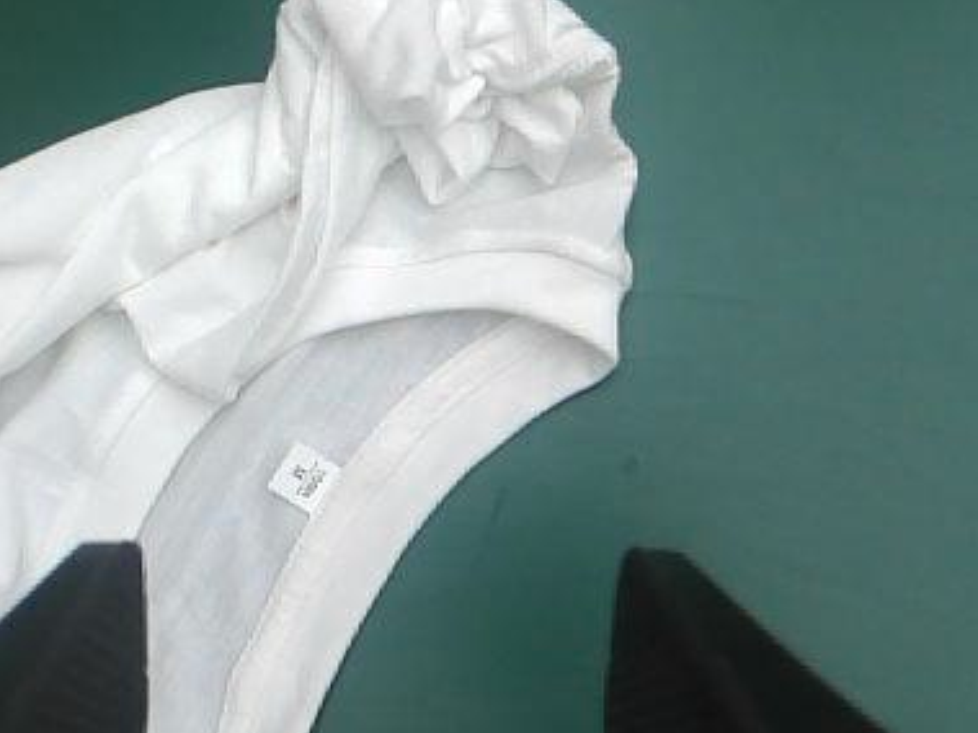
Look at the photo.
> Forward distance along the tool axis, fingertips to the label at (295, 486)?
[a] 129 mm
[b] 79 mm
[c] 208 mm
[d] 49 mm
c
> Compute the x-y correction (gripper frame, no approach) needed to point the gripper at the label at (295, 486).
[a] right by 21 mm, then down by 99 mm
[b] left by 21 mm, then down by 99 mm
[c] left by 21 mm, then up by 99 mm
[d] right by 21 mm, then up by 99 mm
b
